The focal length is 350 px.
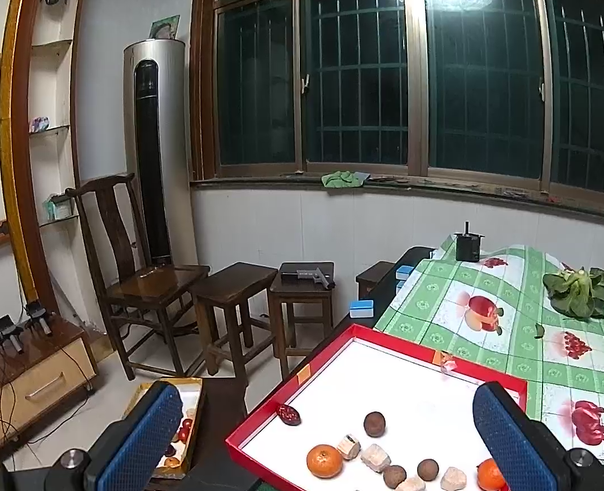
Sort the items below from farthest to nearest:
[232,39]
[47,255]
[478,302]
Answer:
[232,39], [47,255], [478,302]

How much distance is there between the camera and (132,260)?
1.551 meters

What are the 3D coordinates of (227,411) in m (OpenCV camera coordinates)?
(-0.178, 0.374, 0.721)

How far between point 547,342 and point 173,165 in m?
1.792

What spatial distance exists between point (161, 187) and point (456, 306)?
1.584 m

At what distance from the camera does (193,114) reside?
1933mm

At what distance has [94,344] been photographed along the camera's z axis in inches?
65.81

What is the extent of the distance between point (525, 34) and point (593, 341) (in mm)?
1527

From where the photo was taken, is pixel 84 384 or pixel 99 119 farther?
pixel 99 119

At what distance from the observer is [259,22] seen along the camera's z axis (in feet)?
5.707

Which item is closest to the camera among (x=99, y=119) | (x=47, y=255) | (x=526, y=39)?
(x=526, y=39)

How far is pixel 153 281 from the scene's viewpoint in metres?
1.540

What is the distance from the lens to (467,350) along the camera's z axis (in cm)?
46.2

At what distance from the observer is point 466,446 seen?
0.940 ft

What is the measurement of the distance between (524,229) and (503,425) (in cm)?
152.2

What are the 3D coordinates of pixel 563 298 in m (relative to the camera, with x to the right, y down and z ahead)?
(0.528, 0.095, 0.556)

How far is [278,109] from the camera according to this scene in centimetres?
185.5

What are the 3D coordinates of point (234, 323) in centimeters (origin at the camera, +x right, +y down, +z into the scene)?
(-27.6, 31.0, 137.1)

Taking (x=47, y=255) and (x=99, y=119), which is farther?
(x=99, y=119)

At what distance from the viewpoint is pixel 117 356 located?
66.96 inches

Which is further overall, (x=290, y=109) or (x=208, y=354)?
(x=290, y=109)

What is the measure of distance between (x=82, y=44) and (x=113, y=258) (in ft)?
4.248

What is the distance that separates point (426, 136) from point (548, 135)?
579mm
